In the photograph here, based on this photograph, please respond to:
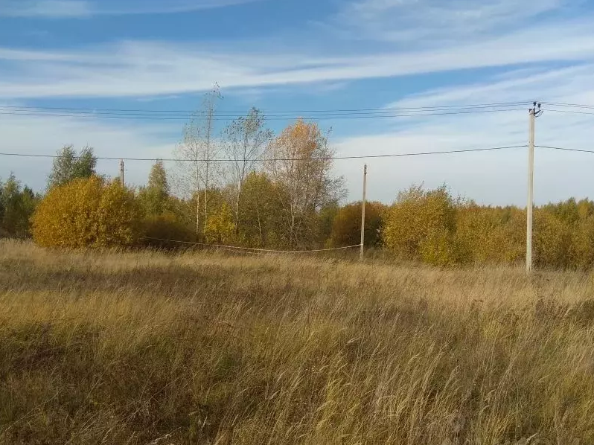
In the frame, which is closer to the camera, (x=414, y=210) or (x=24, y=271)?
(x=24, y=271)

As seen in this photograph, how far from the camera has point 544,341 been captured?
624 centimetres

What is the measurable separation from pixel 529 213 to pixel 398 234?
30.5 feet

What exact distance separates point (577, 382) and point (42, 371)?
4.83 metres

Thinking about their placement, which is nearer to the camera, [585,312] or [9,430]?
[9,430]

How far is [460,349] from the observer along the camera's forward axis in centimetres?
555

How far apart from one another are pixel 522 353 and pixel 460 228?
22.3 metres

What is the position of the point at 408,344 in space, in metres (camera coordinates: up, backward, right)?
(-1.31, -5.47, 1.20)

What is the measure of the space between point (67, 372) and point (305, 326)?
251 centimetres

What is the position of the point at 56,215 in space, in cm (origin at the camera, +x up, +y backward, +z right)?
(31, -2379, -1114)

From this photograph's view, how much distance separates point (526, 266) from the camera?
19805 mm

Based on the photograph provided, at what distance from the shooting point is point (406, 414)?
12.0ft

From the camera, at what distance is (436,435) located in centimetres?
337

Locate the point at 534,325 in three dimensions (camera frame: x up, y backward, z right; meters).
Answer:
(-1.41, -6.96, 3.23)

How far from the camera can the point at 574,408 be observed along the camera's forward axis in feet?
13.6

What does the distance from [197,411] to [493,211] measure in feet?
112

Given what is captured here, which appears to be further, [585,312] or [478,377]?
[585,312]

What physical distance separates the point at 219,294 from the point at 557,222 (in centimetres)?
2279

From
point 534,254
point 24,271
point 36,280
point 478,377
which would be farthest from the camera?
point 534,254

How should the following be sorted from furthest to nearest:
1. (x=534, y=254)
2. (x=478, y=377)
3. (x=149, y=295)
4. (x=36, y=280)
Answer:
(x=534, y=254) > (x=36, y=280) > (x=149, y=295) > (x=478, y=377)

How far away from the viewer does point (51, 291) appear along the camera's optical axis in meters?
8.15

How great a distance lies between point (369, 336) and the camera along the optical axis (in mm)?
5649

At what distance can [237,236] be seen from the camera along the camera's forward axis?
30.9 m
